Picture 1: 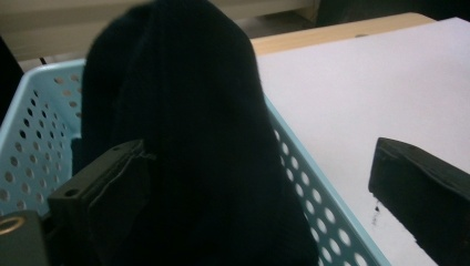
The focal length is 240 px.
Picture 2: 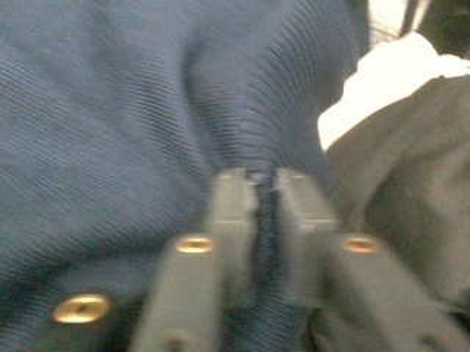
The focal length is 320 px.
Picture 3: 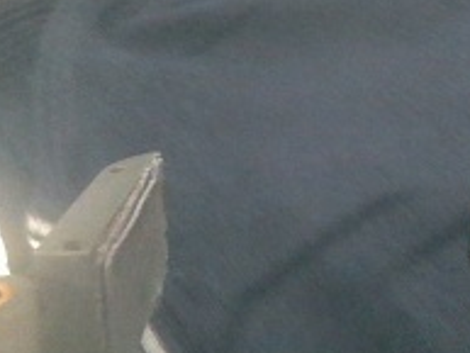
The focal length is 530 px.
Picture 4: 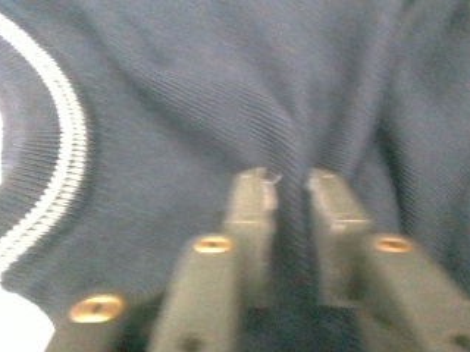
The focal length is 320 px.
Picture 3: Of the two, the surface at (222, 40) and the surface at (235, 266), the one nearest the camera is the surface at (235, 266).
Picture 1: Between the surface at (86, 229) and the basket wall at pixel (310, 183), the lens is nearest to the surface at (86, 229).
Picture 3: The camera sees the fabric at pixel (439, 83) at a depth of 186 mm.
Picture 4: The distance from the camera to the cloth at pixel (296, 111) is 126 mm.
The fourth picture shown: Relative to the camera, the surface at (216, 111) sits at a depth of 123 mm.
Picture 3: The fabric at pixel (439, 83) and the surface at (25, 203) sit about 148 mm from each other.
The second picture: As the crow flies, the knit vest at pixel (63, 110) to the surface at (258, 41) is 79 mm.
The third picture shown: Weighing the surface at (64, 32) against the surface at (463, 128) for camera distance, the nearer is the surface at (463, 128).
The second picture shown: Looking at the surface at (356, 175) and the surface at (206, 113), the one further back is the surface at (356, 175).
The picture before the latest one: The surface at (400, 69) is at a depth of 190 mm.
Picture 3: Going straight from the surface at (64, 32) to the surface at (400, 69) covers 127 mm.
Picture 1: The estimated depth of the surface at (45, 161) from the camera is 226 mm.
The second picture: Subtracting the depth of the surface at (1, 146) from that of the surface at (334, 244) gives -23 mm.
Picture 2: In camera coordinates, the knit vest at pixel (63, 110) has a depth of 109 mm.
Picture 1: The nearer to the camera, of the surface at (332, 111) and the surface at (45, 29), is the surface at (332, 111).
